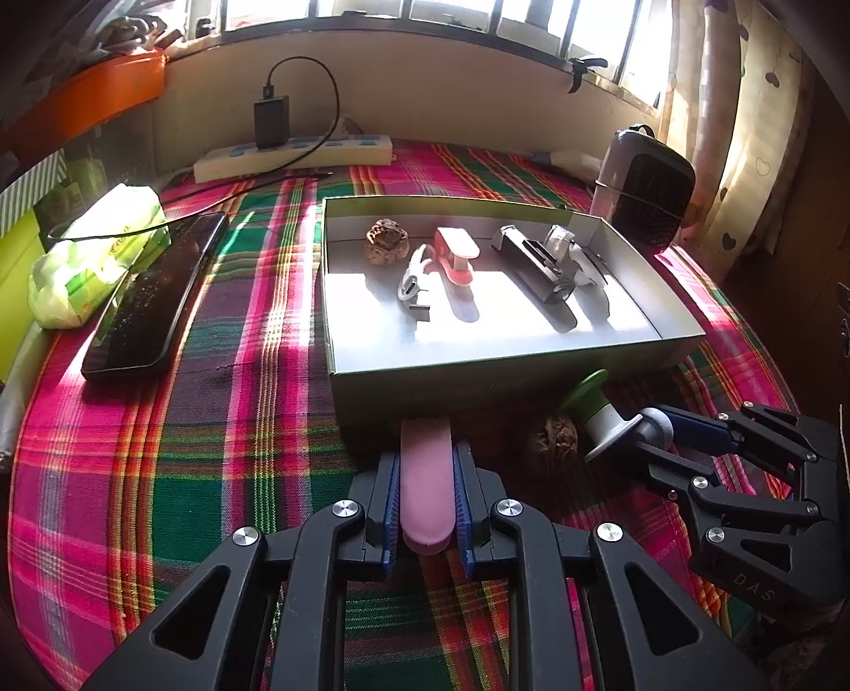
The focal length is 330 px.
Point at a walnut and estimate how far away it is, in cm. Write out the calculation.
Location: (385, 242)
Opposite edges: (366, 242), (409, 242)
Size in pixels = 409 - 366 = 43 px
Actual size ≈ 2.6 cm
Depth = focal length * actual size / size in pixels = 330 * 2.6 / 43 = 20.0 cm
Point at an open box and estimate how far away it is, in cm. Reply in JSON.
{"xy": [425, 388], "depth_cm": 12.3}
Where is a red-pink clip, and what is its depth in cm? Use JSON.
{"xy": [457, 255], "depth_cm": 18.4}
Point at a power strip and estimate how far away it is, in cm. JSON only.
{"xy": [292, 154], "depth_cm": 30.8}
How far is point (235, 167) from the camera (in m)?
0.30
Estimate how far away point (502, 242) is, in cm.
22.1
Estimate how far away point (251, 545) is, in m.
0.06
